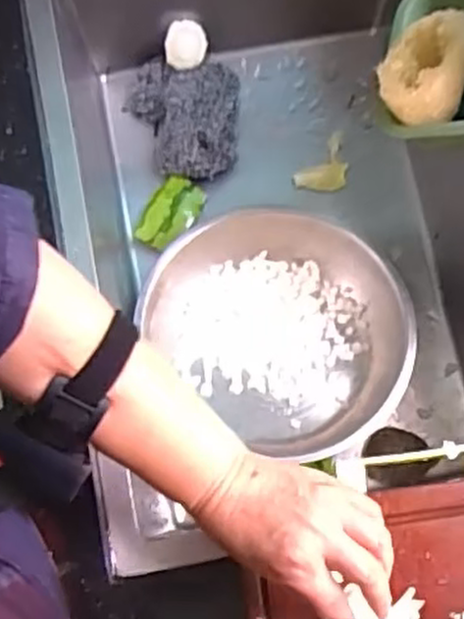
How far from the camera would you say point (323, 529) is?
44.2 centimetres

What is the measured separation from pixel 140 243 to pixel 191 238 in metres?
0.077

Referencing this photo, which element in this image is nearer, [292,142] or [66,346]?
[66,346]

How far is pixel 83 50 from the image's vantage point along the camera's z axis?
0.852 m

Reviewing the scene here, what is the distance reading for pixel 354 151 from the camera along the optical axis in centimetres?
87.7

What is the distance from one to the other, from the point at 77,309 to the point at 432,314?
0.491 metres

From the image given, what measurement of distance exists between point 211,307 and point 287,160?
198mm

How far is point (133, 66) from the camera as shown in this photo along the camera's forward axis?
882 mm

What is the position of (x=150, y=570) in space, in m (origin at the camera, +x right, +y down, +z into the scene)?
(-0.062, 0.198, 0.547)

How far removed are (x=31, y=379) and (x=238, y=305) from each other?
419 mm

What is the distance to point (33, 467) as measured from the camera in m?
0.455

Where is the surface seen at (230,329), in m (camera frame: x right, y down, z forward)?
(-0.002, 0.023, 0.807)

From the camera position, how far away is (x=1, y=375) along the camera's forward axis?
41.6 centimetres

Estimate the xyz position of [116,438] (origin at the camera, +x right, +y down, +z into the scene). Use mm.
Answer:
(-68, 77, 437)

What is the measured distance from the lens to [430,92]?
0.571 meters

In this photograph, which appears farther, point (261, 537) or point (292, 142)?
point (292, 142)

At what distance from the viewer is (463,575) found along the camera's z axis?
1.685ft

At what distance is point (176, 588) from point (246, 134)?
53.7 cm

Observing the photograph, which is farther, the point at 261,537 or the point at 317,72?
the point at 317,72

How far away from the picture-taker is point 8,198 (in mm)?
403

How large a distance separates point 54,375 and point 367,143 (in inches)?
22.29
